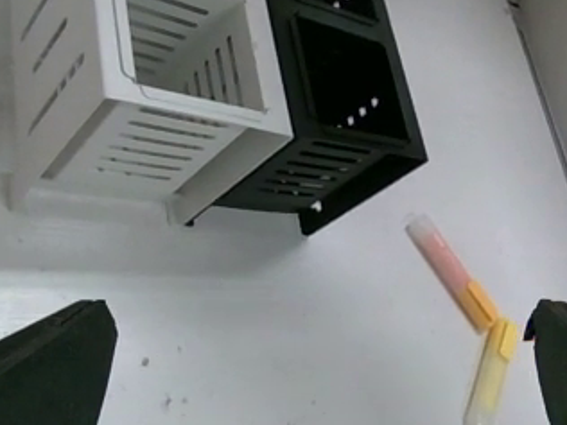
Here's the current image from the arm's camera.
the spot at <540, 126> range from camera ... 84.2 cm
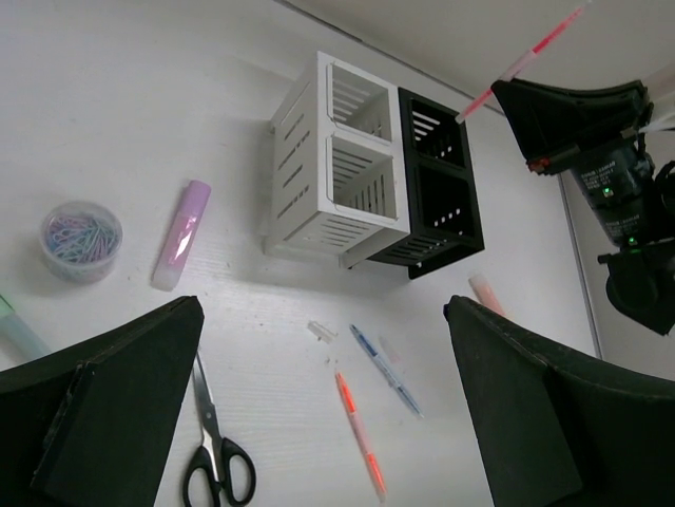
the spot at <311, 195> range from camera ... 38.3 cm
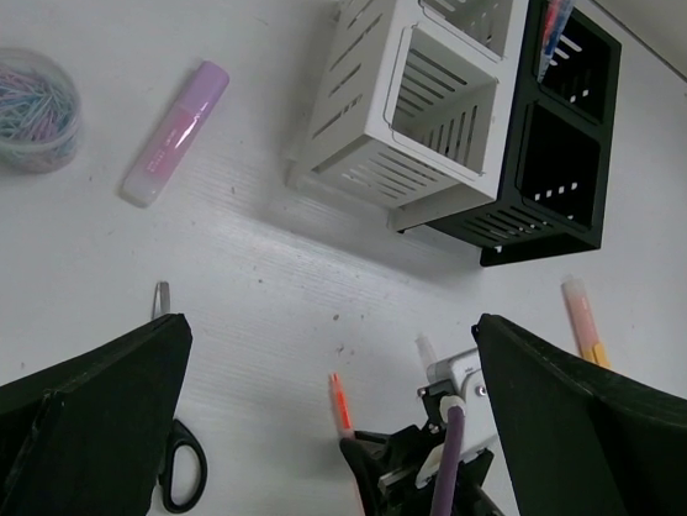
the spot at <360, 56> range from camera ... 33.2 cm
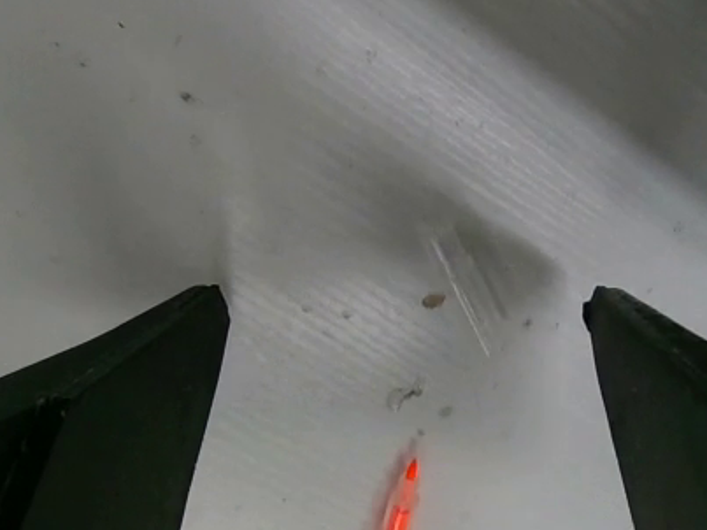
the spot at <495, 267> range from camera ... 15.9 cm
